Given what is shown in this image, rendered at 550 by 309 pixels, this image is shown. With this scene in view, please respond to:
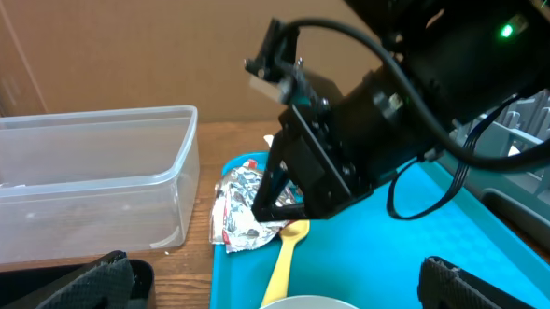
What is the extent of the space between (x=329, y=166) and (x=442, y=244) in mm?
230

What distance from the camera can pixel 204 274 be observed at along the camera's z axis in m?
0.29

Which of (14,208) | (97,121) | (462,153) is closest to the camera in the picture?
(462,153)

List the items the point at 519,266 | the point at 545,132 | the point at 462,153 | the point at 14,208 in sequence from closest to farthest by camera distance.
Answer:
1. the point at 462,153
2. the point at 14,208
3. the point at 519,266
4. the point at 545,132

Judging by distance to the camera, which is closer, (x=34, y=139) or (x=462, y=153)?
(x=462, y=153)

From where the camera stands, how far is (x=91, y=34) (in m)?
0.54

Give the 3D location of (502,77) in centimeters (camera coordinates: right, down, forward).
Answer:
(10.4, -3.5, 13.7)

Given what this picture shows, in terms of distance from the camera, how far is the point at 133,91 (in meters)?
0.60

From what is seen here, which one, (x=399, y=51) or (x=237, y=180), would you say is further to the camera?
(x=237, y=180)

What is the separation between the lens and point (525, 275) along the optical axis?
0.28 m

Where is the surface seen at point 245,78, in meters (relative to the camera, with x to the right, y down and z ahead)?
(-0.057, -0.144, 0.584)

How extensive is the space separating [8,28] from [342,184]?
0.68 meters

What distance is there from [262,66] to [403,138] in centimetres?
10.6

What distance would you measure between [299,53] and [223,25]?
0.470 ft

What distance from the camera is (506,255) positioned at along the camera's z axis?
29.7 centimetres

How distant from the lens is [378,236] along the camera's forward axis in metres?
0.32

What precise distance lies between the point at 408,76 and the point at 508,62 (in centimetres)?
4.2

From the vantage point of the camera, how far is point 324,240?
32.1 cm

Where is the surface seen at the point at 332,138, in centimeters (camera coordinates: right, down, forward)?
(3.4, -0.9, 17.9)

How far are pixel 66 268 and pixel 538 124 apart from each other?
25.79 inches

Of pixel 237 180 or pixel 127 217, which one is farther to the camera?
pixel 237 180

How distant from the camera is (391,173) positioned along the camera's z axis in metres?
0.19

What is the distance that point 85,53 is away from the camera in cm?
56.1
